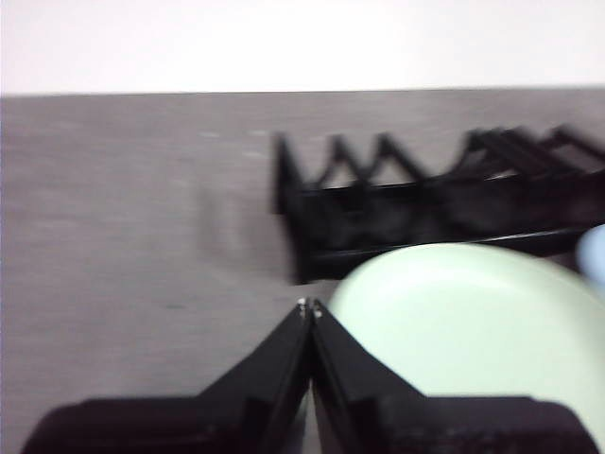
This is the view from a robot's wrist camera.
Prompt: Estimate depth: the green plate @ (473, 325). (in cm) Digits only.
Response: 30.5

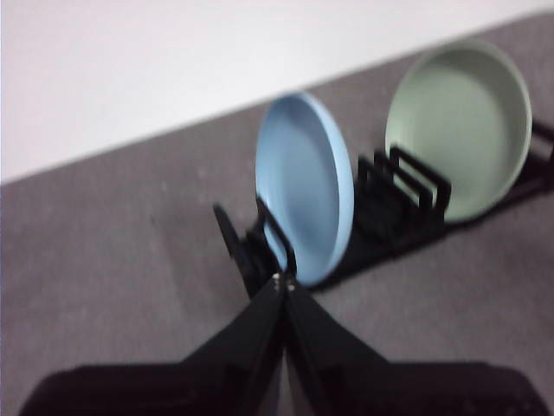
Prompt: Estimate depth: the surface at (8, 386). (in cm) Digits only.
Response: 40.8

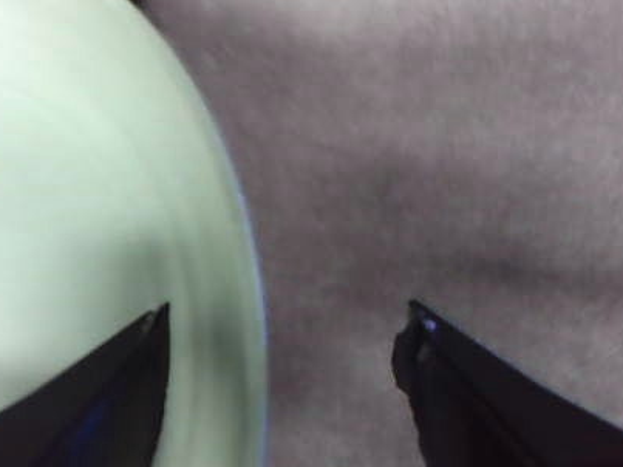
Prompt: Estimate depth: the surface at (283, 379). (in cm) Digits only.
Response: 29.0

